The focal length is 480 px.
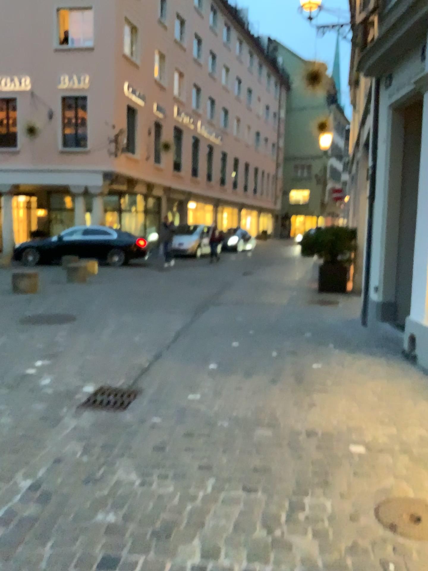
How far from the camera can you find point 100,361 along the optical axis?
472cm

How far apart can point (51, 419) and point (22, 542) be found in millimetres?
1344

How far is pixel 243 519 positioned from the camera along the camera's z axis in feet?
7.00

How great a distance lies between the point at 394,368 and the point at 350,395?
3.19 ft

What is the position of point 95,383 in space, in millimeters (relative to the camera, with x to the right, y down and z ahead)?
(-997, 888, 4078)

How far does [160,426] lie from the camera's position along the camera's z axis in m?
3.22

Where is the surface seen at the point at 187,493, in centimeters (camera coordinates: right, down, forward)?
(-13, 106, 237)

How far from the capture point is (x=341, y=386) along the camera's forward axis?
13.2ft

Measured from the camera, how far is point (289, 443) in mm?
2930

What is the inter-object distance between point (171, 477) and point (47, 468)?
69cm

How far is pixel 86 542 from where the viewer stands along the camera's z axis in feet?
6.47

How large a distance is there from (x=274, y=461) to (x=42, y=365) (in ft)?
8.63

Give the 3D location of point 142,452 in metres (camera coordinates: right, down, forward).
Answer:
(-0.42, 1.02, 2.83)

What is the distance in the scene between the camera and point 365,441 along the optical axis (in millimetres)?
2957

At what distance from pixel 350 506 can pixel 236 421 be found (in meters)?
1.14

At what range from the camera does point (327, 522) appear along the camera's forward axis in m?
2.12

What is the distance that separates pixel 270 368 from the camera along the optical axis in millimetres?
4555
